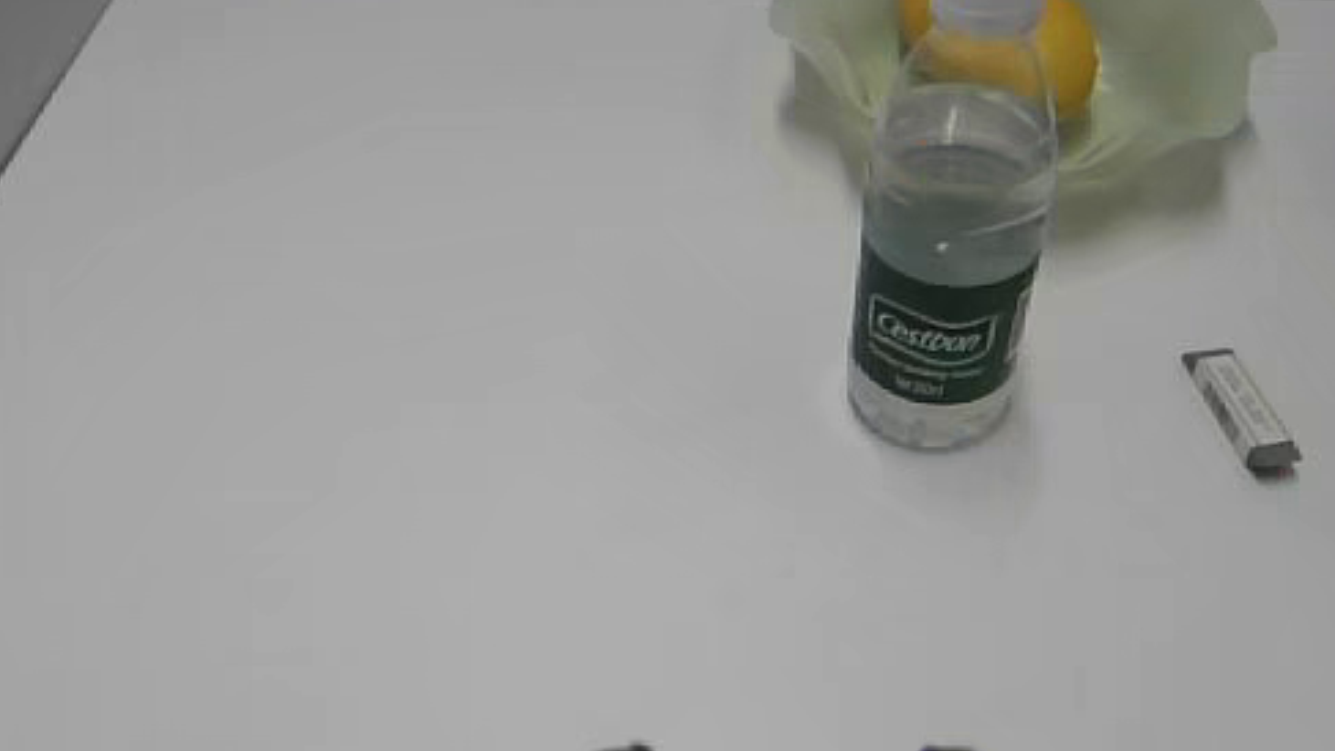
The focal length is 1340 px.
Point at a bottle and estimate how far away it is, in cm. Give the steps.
Position in the image: (960, 179)
Edge pixels: (869, 170), (1050, 199)
Apparent size = √((1050 − 869)² + (199 − 170)²) = 183 px
Physical size ≈ 5.5 cm
Distance from the camera = focal length × physical size ÷ apparent size = 1340 × 5.5 ÷ 183 = 40.3 cm
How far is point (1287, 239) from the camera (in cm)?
56.2
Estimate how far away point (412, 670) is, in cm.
41.0
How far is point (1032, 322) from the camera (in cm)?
52.4
